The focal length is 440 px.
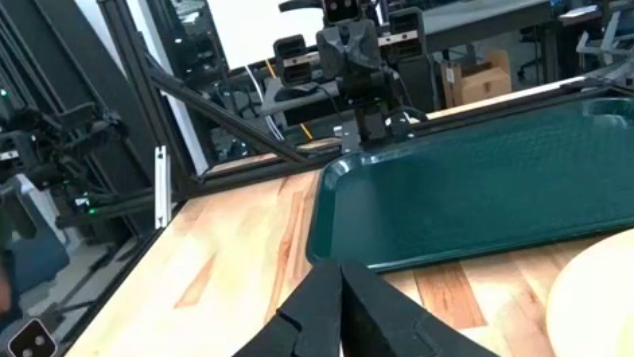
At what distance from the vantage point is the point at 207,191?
785 millimetres

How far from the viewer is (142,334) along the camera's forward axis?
0.421 metres

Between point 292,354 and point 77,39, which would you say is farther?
point 77,39

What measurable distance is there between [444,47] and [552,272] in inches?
30.94

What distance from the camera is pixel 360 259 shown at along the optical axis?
1.464 feet

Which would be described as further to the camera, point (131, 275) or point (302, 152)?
point (302, 152)

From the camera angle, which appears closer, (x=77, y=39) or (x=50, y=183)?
(x=50, y=183)

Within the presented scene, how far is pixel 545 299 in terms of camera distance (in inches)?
13.11

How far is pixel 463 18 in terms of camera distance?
1084 mm

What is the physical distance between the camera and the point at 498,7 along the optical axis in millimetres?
1122

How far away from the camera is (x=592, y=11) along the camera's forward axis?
2444mm

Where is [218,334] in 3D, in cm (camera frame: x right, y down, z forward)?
(-9.1, 14.4, 39.0)

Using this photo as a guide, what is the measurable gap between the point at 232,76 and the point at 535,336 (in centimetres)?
308.3

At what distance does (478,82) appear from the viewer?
312.8 centimetres

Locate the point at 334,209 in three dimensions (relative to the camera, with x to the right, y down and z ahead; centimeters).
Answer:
(2.2, 4.1, 57.7)

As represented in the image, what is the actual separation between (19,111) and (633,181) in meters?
0.916

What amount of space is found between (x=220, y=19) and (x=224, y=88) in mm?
479

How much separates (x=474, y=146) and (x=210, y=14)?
2775 mm

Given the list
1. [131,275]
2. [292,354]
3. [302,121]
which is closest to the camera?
[292,354]

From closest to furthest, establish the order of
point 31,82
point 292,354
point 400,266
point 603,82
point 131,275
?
point 292,354, point 400,266, point 131,275, point 603,82, point 31,82

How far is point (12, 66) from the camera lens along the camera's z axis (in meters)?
2.357

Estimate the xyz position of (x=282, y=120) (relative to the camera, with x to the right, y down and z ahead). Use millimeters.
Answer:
(-91, -147, 1124)

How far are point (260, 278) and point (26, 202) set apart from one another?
22.47 inches
